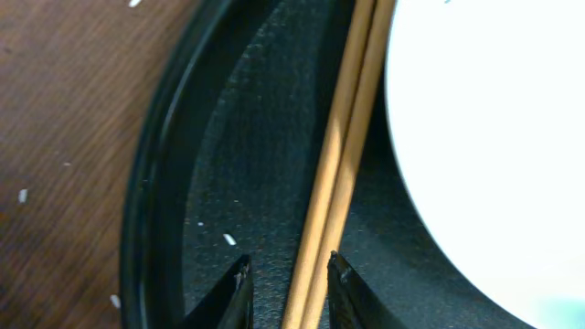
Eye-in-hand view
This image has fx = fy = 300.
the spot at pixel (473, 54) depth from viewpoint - 0.109 metres
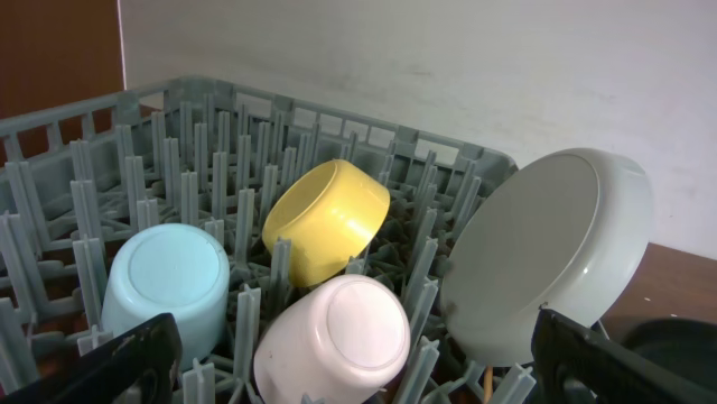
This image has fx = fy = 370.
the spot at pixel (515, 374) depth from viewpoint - 0.200 metres
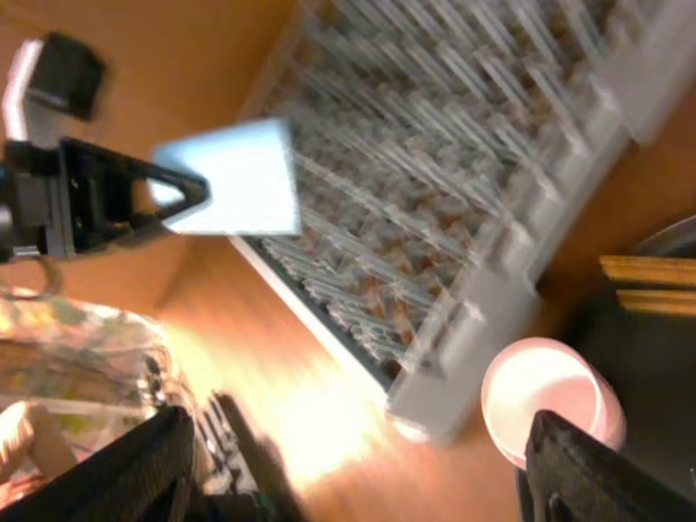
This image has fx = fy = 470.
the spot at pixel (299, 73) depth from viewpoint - 0.707 metres
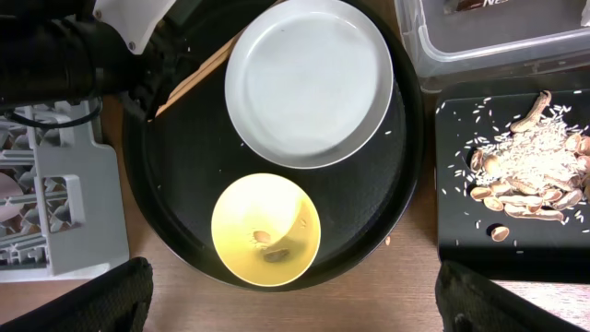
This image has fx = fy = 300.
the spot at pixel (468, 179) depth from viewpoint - 0.315 metres
